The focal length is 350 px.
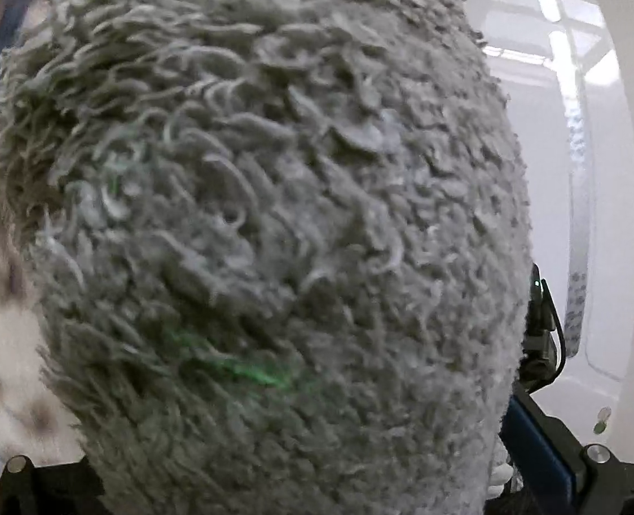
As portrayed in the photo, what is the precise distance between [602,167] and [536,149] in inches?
6.09

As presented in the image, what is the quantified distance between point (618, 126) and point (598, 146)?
8.3 cm

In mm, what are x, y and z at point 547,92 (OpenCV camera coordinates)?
(458, -354, 531)

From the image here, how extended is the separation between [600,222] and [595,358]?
0.963 ft

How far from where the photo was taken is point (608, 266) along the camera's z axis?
51.5 cm

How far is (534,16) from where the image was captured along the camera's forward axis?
516 millimetres

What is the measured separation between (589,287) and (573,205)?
0.170 m

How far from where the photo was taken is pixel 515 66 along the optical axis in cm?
55.1

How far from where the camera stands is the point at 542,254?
574 millimetres

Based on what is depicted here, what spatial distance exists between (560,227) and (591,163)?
15.8 cm

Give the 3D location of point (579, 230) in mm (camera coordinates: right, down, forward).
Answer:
(514, -66, 535)

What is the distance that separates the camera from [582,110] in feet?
1.648

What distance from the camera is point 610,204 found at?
1.653 feet

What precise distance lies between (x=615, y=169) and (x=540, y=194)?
0.195m

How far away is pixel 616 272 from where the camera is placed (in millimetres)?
508

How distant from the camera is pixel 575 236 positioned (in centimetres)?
54.0

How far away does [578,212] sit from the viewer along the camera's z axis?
1.748 ft

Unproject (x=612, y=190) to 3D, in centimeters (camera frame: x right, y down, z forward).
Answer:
(59.2, -15.4, 49.9)
